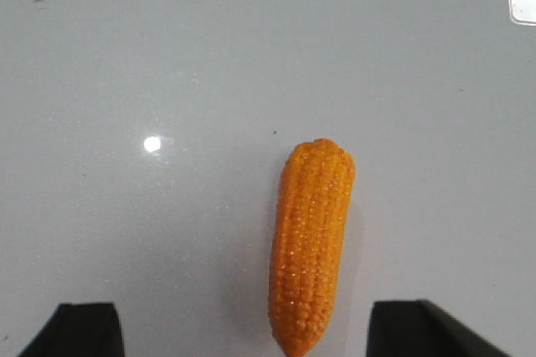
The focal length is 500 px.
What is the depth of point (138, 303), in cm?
32.1
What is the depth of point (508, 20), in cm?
41.1
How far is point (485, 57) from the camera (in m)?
0.396
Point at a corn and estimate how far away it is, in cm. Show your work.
Pixel: (316, 181)
Edges: (273, 243), (340, 254)
Apparent size = sqrt((340 - 273)^2 + (254 - 243)^2) = 68 px
Physical size ≈ 4.0 cm
Distance = focal length * physical size / apparent size = 500 * 4.0 / 68 = 29.4 cm
